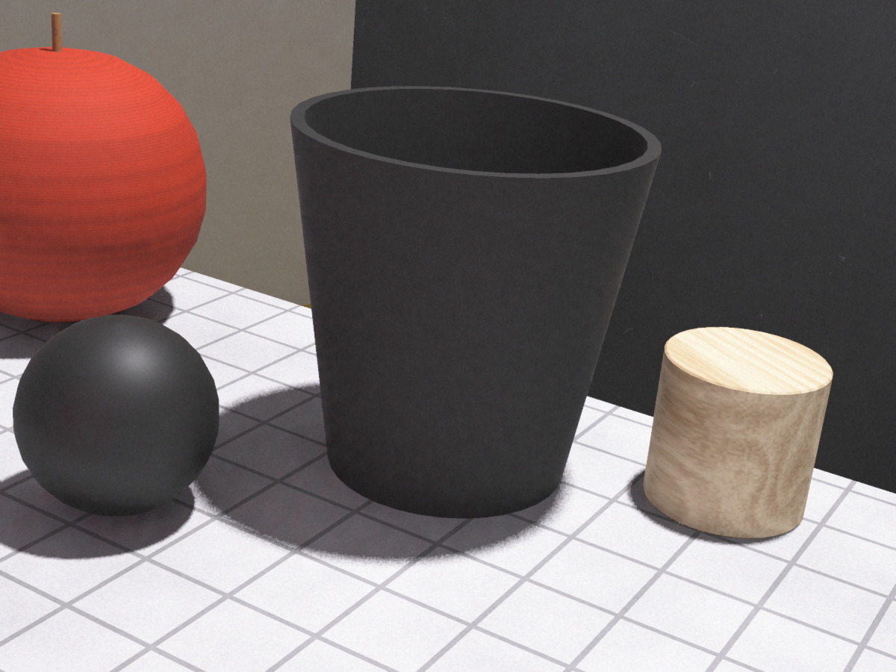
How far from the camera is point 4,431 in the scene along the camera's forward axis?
321mm

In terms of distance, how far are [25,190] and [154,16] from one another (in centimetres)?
234.2

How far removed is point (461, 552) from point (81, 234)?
0.447 feet

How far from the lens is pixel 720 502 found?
0.300 metres

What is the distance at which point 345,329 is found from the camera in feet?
0.945

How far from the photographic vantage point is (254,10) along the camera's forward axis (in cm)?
265.6

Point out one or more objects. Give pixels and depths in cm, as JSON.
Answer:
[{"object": "cylinder", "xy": [735, 431], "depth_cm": 29.3}, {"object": "cup", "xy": [461, 284], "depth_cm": 27.0}]

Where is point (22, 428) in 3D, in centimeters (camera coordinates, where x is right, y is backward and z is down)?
(-8.6, -27.2, 1.9)

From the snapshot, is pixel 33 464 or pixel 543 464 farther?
pixel 543 464

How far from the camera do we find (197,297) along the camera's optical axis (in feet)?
1.355

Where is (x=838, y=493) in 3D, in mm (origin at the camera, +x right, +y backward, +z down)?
(95, -327, 38)

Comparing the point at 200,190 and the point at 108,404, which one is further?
the point at 200,190

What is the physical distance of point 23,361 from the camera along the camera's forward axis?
0.359 m

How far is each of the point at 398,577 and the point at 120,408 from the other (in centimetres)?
6.6

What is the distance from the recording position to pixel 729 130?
24.55 inches

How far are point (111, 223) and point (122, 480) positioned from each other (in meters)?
0.102

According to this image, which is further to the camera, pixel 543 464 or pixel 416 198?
pixel 543 464

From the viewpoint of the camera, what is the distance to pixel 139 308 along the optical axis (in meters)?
0.401
